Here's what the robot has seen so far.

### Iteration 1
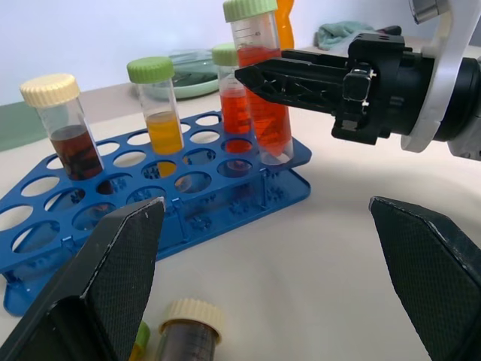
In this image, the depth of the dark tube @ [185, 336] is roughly 14.8 cm.
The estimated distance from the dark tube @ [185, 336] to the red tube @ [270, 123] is 14.7 cm.

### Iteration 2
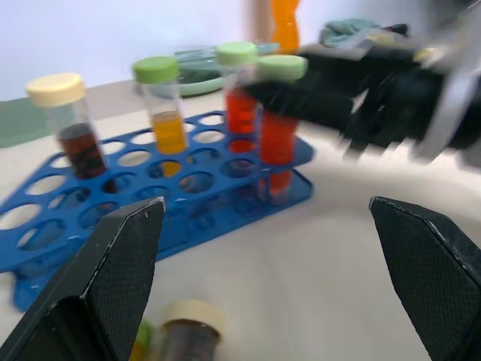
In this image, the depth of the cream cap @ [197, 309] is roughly 15.5 cm.

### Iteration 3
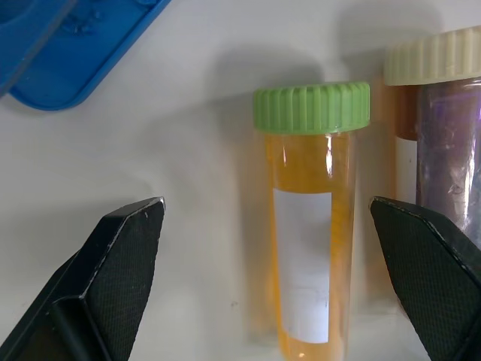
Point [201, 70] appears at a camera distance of 10.1 cm.
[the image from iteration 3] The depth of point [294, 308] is 10.5 cm.

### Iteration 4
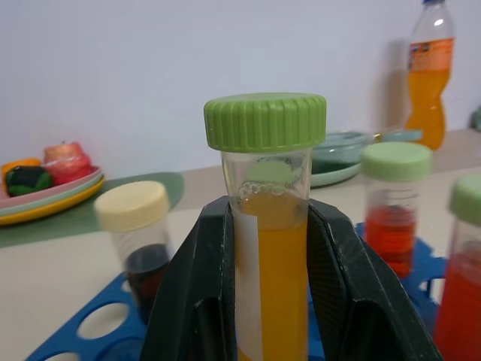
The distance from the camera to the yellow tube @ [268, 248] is 8.2 cm.
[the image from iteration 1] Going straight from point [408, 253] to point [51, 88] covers 21.8 cm.
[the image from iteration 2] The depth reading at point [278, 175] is 25.1 cm.
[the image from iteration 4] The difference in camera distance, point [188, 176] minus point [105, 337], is 39.9 cm.
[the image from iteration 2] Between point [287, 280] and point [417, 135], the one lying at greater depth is point [287, 280].
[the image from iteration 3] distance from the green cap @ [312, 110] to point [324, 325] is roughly 7.5 cm
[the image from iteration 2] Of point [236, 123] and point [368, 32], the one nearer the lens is point [236, 123].
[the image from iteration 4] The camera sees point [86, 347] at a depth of 15.9 cm.
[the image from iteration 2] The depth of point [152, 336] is 16.8 cm.
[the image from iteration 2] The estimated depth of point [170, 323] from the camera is 15.5 cm.
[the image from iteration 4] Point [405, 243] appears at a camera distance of 17.2 cm.
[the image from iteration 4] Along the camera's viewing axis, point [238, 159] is 7.6 cm out.
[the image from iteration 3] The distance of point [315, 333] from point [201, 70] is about 10.1 cm.
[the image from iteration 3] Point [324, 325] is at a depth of 10.5 cm.
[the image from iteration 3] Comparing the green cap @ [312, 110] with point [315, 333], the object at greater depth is point [315, 333].
